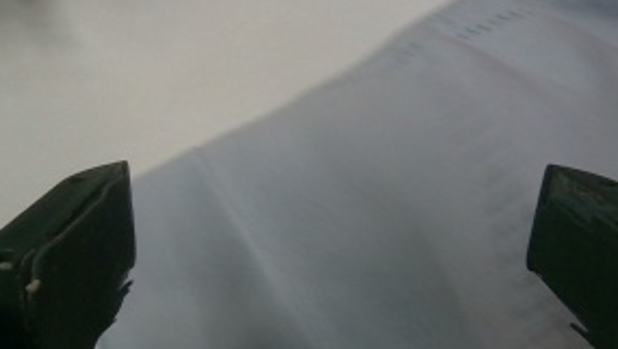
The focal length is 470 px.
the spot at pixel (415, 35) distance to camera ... 24 cm
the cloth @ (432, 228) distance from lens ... 18 cm
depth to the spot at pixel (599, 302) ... 8 cm
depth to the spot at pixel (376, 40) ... 25 cm
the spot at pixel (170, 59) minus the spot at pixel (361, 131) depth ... 5 cm
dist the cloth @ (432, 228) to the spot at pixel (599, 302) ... 10 cm
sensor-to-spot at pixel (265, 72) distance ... 25 cm
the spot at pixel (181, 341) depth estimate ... 17 cm
